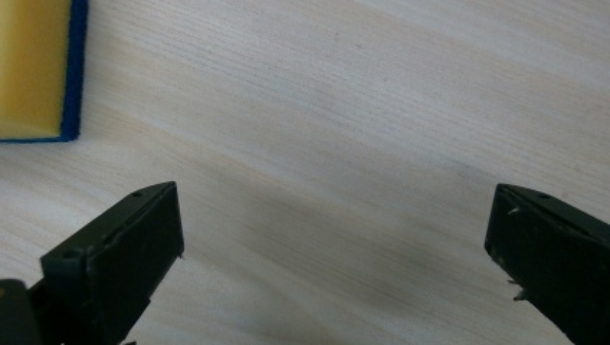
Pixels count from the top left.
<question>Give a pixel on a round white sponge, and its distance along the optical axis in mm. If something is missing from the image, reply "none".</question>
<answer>none</answer>
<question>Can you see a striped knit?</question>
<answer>Nope.</answer>
